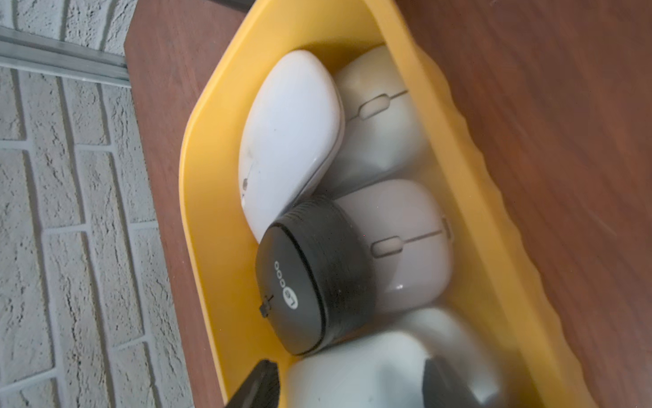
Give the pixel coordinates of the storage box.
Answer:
(209, 117)

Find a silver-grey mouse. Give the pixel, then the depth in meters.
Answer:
[358, 394], 0.117 meters

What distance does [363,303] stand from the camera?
0.12 m

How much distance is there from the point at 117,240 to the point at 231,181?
37.0 cm

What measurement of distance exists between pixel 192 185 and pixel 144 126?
1.049 ft

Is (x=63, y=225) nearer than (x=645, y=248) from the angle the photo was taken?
No

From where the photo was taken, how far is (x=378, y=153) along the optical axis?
13.5 cm

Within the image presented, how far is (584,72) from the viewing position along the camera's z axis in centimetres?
9.9

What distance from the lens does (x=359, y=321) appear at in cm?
12.3

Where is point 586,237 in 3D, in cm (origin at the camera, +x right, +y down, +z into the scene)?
(9.6, 1.2, 10.2)

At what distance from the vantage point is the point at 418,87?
75 mm

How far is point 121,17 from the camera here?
476mm

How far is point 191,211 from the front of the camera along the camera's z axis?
0.629 ft

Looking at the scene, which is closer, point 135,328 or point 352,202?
point 352,202

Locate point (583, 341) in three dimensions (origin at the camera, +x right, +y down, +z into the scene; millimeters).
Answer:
(97, 48, 105)

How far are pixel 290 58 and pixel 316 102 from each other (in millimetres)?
28

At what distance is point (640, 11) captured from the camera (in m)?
0.09

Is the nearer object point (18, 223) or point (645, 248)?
point (645, 248)

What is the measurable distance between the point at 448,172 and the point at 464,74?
80 millimetres
